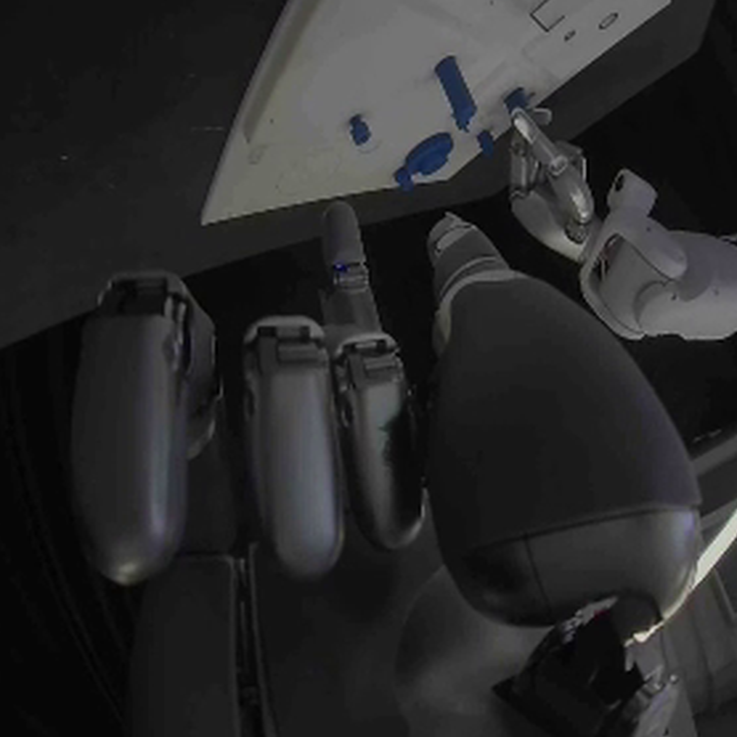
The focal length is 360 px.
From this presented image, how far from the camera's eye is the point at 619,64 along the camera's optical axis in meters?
0.343

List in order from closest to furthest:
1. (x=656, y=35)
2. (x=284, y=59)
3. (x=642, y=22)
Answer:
(x=284, y=59) → (x=642, y=22) → (x=656, y=35)

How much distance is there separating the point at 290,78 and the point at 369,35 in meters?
0.048

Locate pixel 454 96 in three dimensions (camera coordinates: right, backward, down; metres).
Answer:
(0.056, -0.206, -0.148)

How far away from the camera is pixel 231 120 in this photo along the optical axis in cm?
20.4

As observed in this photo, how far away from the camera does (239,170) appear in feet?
0.821

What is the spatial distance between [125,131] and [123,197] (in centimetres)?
6.0

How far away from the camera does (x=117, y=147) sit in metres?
0.171

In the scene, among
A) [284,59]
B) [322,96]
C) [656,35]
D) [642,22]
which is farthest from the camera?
[656,35]

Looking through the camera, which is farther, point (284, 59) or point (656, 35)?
point (656, 35)

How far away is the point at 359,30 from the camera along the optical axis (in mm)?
153

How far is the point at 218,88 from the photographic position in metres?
0.175

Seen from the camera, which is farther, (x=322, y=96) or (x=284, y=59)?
(x=322, y=96)

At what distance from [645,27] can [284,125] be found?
445mm

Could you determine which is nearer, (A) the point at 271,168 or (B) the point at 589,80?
(A) the point at 271,168

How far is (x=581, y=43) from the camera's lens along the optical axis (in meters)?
0.248

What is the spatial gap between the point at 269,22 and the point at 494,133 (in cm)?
36.1

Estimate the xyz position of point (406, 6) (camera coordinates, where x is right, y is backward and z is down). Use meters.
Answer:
(0.015, -0.149, -0.155)

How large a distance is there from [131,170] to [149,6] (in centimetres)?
10.7

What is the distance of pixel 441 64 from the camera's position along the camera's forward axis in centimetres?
20.3

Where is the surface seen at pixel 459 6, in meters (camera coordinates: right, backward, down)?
(0.052, -0.170, -0.183)

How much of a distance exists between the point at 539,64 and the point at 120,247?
416 mm

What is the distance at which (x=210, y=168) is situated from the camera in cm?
23.9
